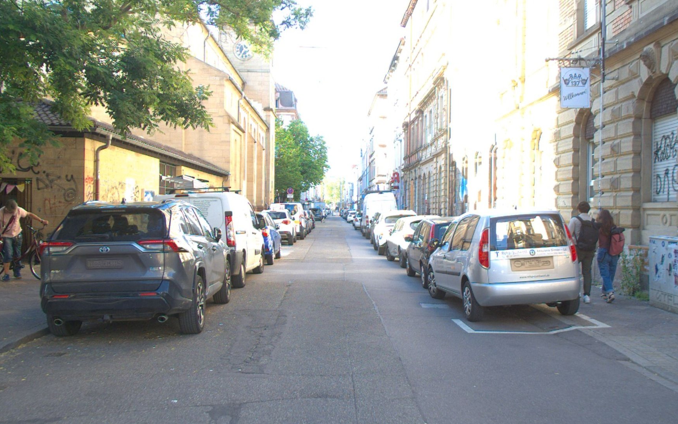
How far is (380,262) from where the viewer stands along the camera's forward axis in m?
21.0

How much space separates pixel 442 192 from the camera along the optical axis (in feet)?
107

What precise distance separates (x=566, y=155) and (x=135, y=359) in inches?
496

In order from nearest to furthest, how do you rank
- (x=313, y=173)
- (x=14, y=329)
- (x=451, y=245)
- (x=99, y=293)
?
(x=99, y=293) → (x=14, y=329) → (x=451, y=245) → (x=313, y=173)

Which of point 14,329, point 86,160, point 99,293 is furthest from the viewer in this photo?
point 86,160

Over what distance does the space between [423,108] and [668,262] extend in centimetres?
3193

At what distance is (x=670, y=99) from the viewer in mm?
11180

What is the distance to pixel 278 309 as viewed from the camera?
34.0 ft

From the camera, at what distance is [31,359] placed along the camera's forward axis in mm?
6808

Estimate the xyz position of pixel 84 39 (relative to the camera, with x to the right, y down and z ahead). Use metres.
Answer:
(-3.66, -2.37, 9.11)

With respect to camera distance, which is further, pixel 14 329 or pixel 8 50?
pixel 8 50

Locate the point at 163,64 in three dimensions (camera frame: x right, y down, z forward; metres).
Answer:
(-2.80, -2.23, 10.06)

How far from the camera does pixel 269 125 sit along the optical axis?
60128mm

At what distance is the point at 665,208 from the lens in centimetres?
1118

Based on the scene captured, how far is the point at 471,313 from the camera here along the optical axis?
9.33 metres

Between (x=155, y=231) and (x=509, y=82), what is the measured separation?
16.7 meters

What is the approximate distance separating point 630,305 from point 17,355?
29.7ft

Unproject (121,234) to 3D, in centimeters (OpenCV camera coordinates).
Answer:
(-259, 25, 754)

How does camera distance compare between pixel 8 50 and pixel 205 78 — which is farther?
pixel 205 78

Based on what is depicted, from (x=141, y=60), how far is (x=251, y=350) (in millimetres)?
4528

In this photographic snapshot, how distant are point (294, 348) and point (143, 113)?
175 inches

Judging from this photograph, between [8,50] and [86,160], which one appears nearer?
[8,50]

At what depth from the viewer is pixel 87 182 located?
16.5 metres
